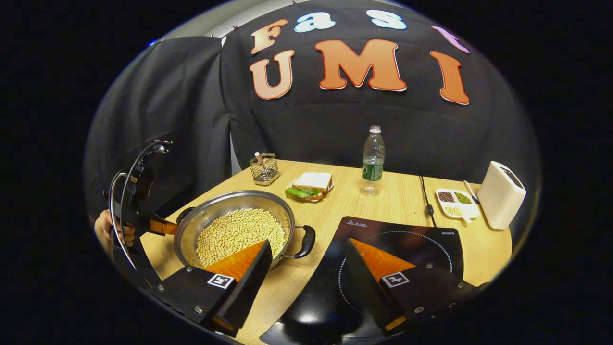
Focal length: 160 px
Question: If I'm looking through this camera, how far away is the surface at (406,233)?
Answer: 0.224 metres.

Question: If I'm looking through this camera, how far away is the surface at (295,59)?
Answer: 0.504 metres.

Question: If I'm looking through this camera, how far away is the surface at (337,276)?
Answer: 0.179 metres.

